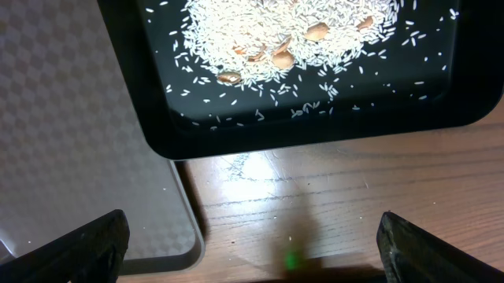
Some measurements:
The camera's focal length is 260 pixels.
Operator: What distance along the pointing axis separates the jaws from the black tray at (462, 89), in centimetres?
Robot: 13.2cm from the fingertips.
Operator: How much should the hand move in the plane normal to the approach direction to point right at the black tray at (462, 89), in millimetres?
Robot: Move the gripper 171mm right and 24mm up.
